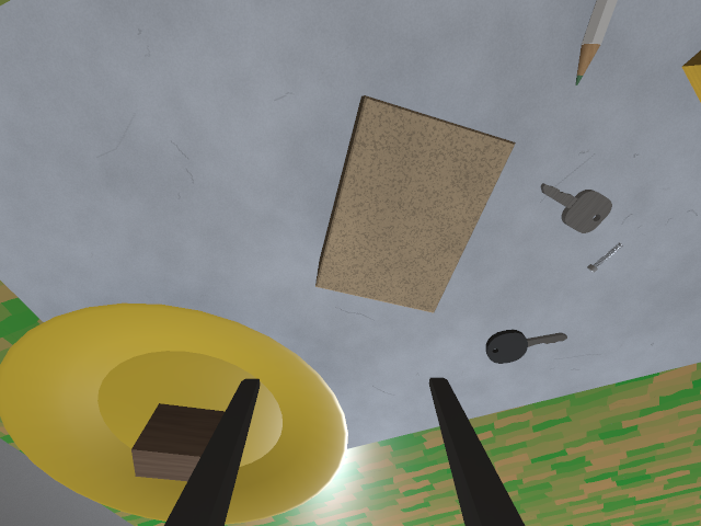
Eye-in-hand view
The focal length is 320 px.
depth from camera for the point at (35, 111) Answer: 14.6 centimeters
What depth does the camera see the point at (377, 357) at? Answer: 22.0 centimeters
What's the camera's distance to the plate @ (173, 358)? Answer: 21.1 centimeters
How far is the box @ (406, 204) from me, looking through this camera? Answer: 13.8 centimeters
